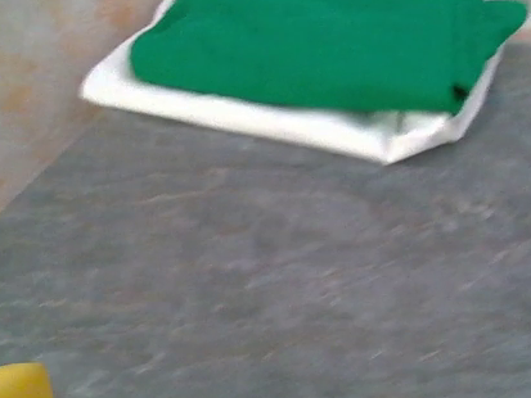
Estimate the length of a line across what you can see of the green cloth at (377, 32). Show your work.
Actual size ≈ 27.7 cm
Endpoints: (153, 26), (509, 36)
Size in pixels = √((509 − 153)² + (36 − 26)²) = 356 px
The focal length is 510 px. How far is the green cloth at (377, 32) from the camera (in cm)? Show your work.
Depth = focal length × actual size / size in pixels = 510 × 27.7 / 356 = 39.7 cm
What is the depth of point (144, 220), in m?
0.32
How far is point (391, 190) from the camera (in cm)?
32.9
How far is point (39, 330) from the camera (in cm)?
27.0
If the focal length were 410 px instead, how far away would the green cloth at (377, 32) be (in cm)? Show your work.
Depth = focal length × actual size / size in pixels = 410 × 27.7 / 356 = 31.9 cm
